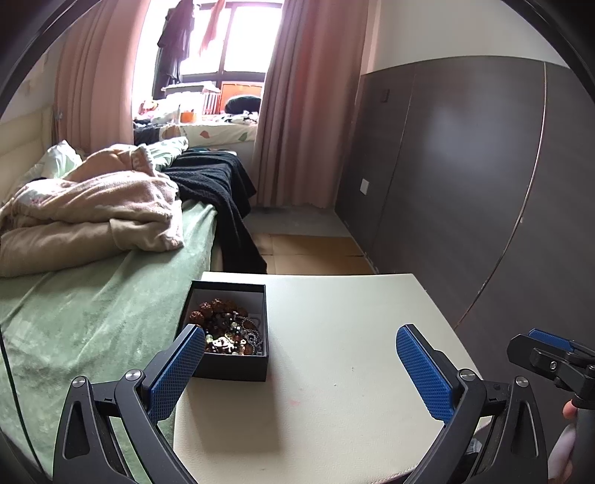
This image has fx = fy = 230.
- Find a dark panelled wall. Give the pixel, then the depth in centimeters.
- (x=464, y=185), 61.6 cm
